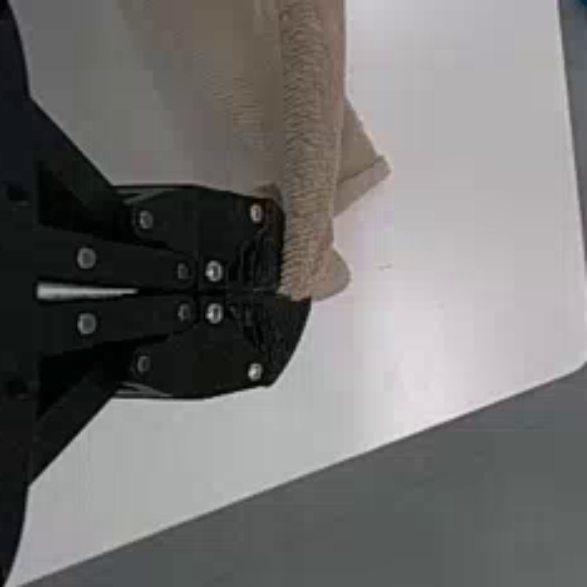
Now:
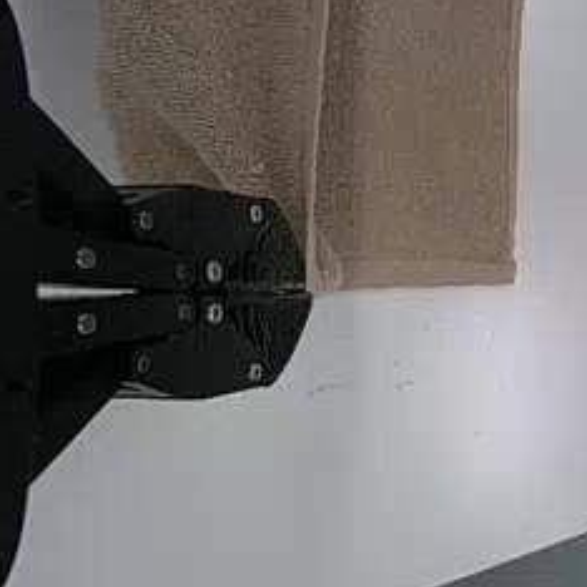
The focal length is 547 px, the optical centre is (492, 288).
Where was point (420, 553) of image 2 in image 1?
[414, 399]
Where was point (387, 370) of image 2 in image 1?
[372, 255]
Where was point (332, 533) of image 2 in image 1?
[350, 380]
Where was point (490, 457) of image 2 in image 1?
[454, 326]
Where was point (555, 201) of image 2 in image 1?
[471, 130]
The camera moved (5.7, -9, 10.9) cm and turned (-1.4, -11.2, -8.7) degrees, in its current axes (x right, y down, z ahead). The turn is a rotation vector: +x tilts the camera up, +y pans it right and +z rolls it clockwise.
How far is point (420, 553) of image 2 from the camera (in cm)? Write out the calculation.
Match in image 1: (414, 399)
Lens distortion: small
Without the rotation = (414, 399) rotated by (1.4, 11.2, 8.7) degrees = (507, 379)
Disparity in y = 379 - 553 = -174 px
Pixels from centre = 379 - 288 = 91 px
Depth = (focal length × move down - pixels from centre × move ahead) / disparity = (547 × (-9) - 91 × 10.9) / (-174) = (-4923 - 991.9) / (-174) = -5914.9 / (-174) = 34.0 cm
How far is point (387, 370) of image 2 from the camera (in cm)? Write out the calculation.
Match in image 1: (372, 255)
Lens distortion: small
Without the rotation = (372, 255) rotated by (1.4, 11.2, 8.7) degrees = (487, 233)
Disparity in y = 233 - 370 = -137 px
Pixels from centre = 233 - 288 = -55 px
Depth = (focal length × move down - pixels from centre × move ahead) / disparity = (547 × (-9) - (-55) × 10.9) / (-137) = (-4923 - (-599.5)) / (-137) = -4323.5 / (-137) = 31.6 cm
